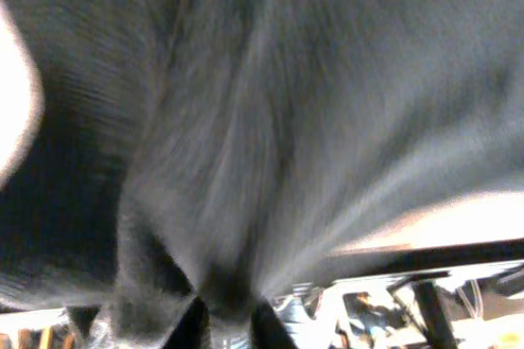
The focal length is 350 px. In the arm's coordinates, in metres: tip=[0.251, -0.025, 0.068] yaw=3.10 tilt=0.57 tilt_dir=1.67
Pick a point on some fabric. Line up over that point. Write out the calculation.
Fabric: pixel (259, 123)
Spot straight below the gripper: (215, 108)
Gap right in the picture ≈ 0.018 m
Gap up in the picture ≈ -0.010 m
Picture right, in the arm's axes = (cos(yaw), sin(yaw)) = (cos(3.10), sin(3.10)) = (-0.999, 0.042)
Picture up, in the arm's axes = (-sin(yaw), cos(yaw)) = (-0.042, -0.999)
Move = gap right × picture right + gap up × picture up = 0.018 × (-0.999, 0.042) + (-0.010) × (-0.042, -0.999) = (-0.018, 0.011) m
New position = tip + move = (0.251, -0.025) + (-0.018, 0.011) = (0.233, -0.014) m
Distance to move = √((-0.018)² + 0.011²) = 0.021 m
Already lined up (within 0.02 m)? 0.021 ≥ 0.02, so no
